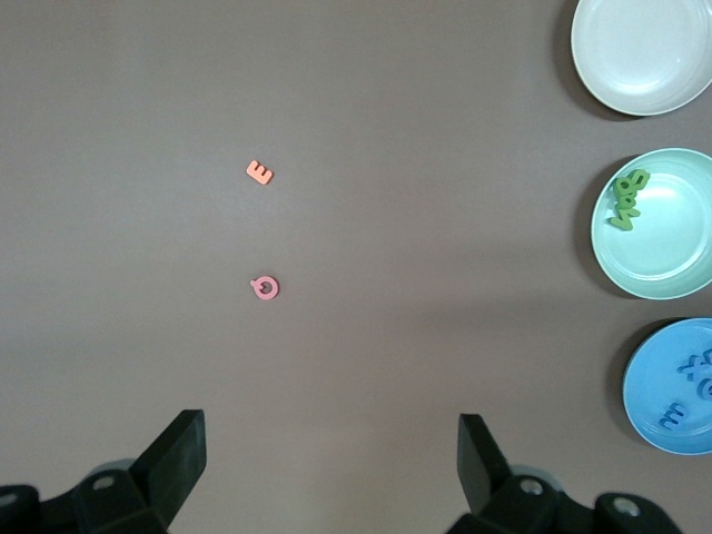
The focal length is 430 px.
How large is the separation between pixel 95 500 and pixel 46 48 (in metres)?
0.683

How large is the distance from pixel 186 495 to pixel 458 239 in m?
0.510

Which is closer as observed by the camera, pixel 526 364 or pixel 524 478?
pixel 524 478

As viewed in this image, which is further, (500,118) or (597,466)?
(597,466)

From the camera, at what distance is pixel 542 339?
0.608 metres

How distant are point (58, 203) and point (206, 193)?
208 mm

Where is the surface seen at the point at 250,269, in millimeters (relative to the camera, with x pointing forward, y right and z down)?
(601, -151, -3)

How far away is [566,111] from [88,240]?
677 millimetres

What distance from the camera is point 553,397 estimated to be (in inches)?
24.32

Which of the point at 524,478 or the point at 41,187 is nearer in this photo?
the point at 524,478

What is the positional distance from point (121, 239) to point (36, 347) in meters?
0.207

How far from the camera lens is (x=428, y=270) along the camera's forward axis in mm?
598

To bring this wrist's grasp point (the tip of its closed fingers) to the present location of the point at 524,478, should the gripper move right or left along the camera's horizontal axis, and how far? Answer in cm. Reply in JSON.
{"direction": "right", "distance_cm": 5.2}

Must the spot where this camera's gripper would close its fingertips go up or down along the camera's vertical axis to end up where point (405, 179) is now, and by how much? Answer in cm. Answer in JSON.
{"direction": "up", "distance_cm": 18.7}

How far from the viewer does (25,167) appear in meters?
0.586

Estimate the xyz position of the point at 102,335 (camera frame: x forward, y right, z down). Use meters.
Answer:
(0.614, -0.368, 0.091)

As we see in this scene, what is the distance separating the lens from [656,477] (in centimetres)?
63.1

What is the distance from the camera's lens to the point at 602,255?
0.578 metres

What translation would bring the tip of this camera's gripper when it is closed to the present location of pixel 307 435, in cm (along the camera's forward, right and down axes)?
(46.5, -6.6, 17.7)

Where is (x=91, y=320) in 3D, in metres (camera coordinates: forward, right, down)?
(0.612, -0.383, 0.070)

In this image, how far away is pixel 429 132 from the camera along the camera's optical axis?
1.887 ft

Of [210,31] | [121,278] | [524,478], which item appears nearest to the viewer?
[524,478]

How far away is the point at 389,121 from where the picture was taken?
0.574m

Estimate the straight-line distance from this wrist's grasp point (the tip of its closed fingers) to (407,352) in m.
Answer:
0.458

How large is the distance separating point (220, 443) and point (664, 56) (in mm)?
808

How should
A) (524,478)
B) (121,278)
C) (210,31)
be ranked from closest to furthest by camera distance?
(524,478) → (210,31) → (121,278)

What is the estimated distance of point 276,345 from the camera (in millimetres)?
613
